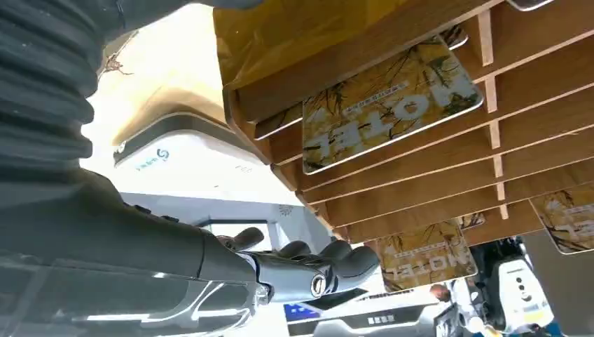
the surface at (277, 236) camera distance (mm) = 4248
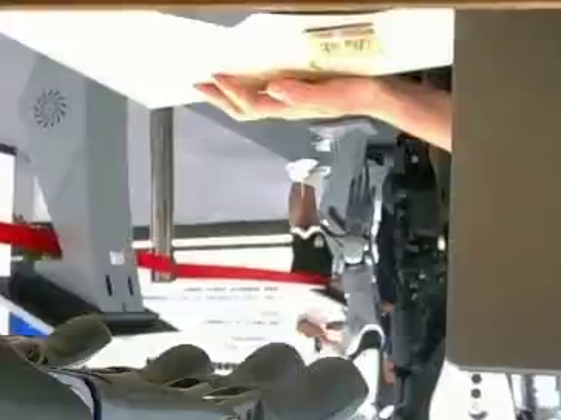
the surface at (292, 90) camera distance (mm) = 634
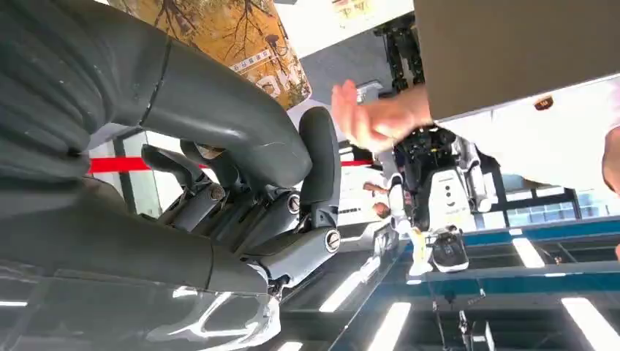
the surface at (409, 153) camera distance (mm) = 2059
